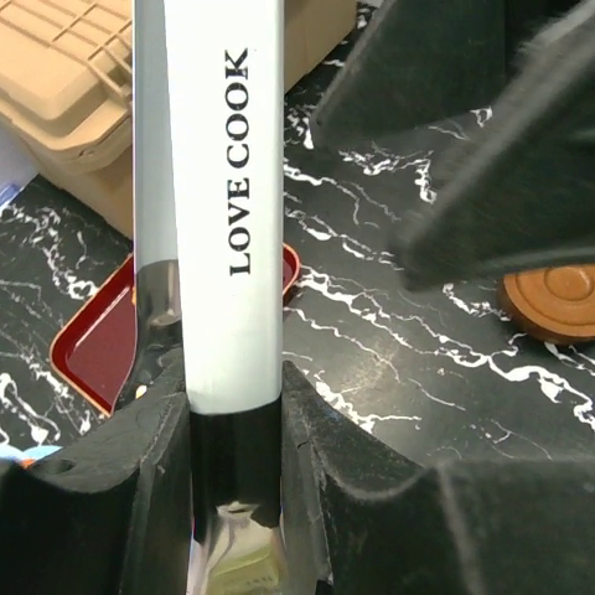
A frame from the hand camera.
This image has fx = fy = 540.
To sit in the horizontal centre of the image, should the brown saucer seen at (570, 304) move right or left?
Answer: left
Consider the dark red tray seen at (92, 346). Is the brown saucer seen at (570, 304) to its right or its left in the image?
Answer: right
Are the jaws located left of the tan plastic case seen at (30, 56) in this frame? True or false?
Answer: False
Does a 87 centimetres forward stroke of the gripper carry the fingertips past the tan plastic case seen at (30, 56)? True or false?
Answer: True
